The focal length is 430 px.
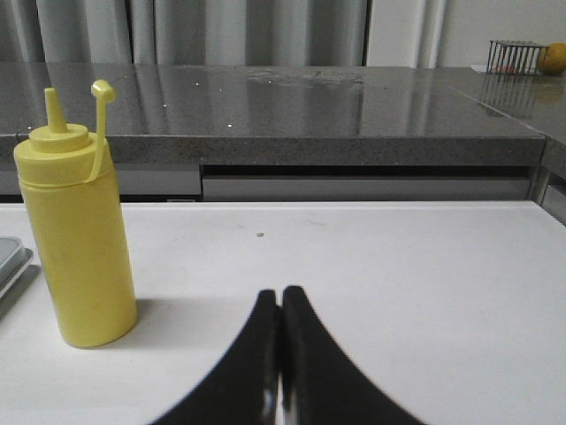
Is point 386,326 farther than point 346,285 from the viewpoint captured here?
No

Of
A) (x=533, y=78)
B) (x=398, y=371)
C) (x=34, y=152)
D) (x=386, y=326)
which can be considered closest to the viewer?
(x=34, y=152)

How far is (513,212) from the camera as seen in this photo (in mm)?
585

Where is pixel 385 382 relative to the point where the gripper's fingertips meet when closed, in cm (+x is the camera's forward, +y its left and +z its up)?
(21.2, -7.6, -10.3)

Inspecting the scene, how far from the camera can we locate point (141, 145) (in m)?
0.563

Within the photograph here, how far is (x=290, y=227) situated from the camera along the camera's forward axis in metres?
0.541

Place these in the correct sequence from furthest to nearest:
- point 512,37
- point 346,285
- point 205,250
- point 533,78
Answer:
point 512,37, point 533,78, point 205,250, point 346,285

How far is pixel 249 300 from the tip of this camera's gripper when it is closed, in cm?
30.5

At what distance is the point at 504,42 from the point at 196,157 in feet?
2.907

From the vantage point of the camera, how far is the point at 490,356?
0.353 m

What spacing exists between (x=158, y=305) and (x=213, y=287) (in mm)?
55

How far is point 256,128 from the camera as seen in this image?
23.48 inches

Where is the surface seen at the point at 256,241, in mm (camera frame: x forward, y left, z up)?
(512, 27, -46)

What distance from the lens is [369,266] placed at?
1.532 feet

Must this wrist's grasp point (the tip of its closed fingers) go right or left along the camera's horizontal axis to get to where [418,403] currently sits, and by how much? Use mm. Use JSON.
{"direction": "right", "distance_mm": 96}

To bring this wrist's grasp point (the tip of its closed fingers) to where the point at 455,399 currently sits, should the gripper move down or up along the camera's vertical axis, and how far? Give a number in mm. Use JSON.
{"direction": "down", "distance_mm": 109}

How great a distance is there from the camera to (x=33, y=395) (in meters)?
0.313

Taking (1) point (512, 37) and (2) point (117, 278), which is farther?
(1) point (512, 37)

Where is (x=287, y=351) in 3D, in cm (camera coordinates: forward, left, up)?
(9.0, -0.2, -3.1)

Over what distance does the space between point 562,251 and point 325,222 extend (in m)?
0.271

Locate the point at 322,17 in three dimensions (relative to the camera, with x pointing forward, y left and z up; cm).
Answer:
(110.6, -10.6, 46.6)

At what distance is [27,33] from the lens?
107.8 cm

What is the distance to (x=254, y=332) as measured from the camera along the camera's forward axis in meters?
0.089

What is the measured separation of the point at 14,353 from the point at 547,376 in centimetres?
41.5

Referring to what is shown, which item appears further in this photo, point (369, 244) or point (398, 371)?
point (369, 244)

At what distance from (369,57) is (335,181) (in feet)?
2.098
